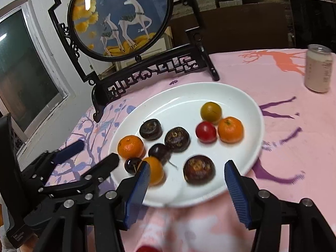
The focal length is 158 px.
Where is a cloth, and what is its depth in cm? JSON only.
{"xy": [216, 238], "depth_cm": 13.8}
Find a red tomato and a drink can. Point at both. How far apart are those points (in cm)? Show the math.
Red tomato: at (205, 131), depth: about 22.2 cm
Drink can: at (318, 71), depth: about 21.0 cm
Gap across the image: about 25.0 cm
Depth gap = 22.2 - 21.0 = 1.2 cm
Distance = sqrt(gap across the image^2 + depth gap^2) = sqrt(25.0^2 + 1.2^2) = 25.0 cm
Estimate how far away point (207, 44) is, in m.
1.015
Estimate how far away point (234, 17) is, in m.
0.817
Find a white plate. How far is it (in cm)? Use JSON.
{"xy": [249, 115], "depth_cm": 22.9}
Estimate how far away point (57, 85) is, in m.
0.957
